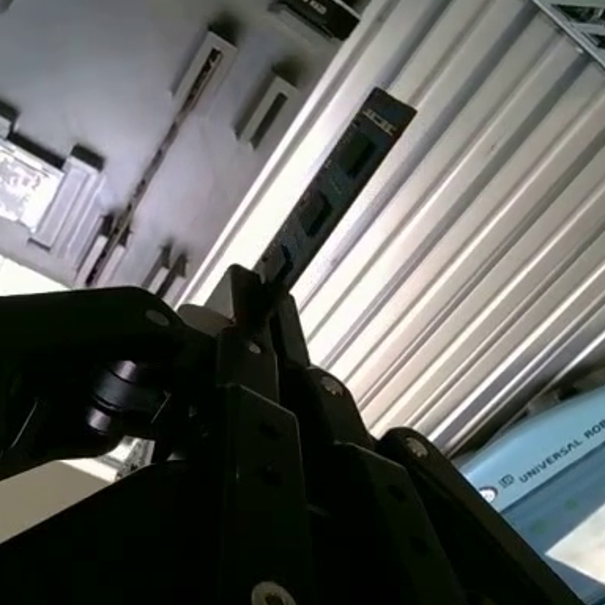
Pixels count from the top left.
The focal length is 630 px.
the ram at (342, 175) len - 49 millimetres
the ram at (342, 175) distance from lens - 136 millimetres
